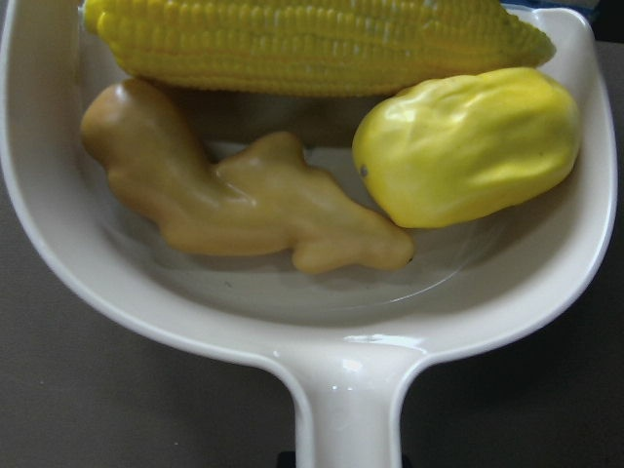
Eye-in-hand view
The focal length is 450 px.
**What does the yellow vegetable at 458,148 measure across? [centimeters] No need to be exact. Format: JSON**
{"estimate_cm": 5}

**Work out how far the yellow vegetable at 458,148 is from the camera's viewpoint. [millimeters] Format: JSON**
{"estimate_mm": 151}

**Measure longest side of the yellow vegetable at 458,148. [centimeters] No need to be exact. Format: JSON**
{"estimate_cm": 8}

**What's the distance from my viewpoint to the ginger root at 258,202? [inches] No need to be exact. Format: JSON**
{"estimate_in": 7}

